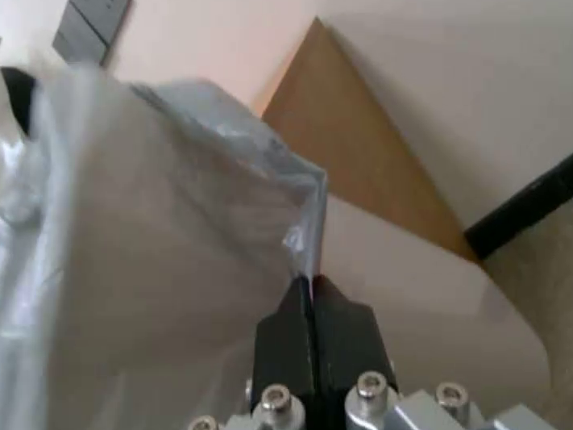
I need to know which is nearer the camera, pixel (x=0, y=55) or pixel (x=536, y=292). pixel (x=536, y=292)
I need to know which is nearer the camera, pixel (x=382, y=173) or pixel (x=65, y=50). pixel (x=382, y=173)
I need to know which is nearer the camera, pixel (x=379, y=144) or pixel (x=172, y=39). pixel (x=379, y=144)
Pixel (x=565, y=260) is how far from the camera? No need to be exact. about 60 cm
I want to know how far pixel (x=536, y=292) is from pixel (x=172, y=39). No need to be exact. about 69 cm
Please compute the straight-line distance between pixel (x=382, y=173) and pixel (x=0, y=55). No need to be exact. about 79 cm
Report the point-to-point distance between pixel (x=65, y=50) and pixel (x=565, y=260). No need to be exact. about 92 cm
